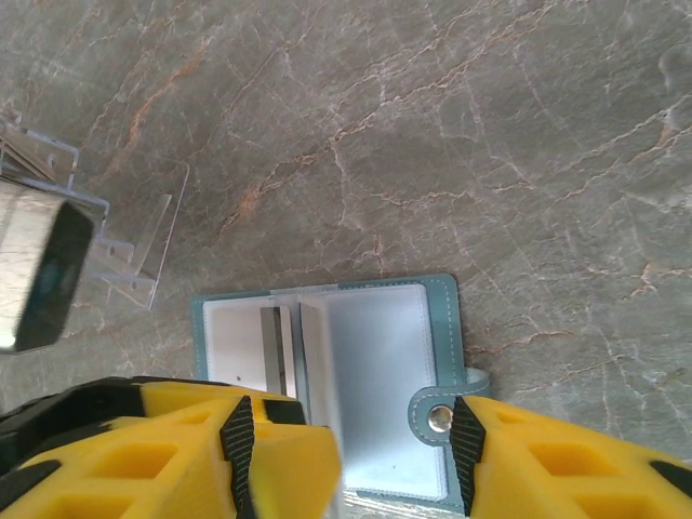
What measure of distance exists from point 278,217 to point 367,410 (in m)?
0.11

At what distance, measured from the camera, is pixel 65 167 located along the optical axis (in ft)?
0.70

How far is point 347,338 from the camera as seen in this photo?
0.667 ft

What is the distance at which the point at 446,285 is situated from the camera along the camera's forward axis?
18.9 cm

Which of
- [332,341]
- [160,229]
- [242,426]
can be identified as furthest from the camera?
[160,229]

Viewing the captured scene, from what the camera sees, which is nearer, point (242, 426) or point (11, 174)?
point (242, 426)

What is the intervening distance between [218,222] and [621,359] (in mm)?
212

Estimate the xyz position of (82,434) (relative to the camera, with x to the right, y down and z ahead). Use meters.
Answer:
(-0.064, 0.043, 0.100)

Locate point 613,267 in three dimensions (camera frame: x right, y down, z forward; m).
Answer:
(0.101, 0.004, 0.161)

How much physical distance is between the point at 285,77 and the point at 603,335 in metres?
0.20

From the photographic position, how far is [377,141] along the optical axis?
0.20m

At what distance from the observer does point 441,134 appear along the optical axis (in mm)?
191

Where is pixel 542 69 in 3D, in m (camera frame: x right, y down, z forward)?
(0.079, -0.076, 0.172)

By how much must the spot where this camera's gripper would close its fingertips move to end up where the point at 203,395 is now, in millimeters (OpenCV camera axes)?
(-55, 16, 62)

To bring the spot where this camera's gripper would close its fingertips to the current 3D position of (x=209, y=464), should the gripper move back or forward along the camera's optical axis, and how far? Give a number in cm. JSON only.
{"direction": "back", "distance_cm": 2.5}

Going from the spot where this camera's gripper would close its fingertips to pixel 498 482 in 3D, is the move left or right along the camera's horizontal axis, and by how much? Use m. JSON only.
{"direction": "right", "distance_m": 0.023}

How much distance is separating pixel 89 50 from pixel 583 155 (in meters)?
0.34

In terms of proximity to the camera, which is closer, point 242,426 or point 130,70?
point 242,426

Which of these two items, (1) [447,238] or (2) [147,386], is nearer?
(2) [147,386]

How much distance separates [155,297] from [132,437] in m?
0.23

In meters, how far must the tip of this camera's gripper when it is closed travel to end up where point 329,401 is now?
0.12

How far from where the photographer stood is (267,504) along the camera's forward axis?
99 mm

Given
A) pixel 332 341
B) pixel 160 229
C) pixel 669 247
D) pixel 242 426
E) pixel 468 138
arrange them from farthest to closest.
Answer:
pixel 160 229 > pixel 332 341 > pixel 468 138 > pixel 669 247 > pixel 242 426

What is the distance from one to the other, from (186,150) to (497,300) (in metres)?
0.20

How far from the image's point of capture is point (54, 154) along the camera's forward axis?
209 mm

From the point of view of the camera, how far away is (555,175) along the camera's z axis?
17.0 cm

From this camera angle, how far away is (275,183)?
0.763ft
